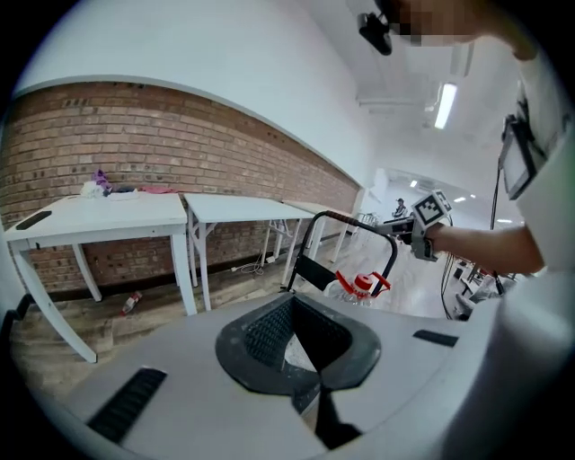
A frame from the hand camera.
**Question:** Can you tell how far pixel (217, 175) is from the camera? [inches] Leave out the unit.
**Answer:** 36.8

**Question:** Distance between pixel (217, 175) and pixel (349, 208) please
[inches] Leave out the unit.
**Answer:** 128.8

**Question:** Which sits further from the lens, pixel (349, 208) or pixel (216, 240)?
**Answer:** pixel (349, 208)

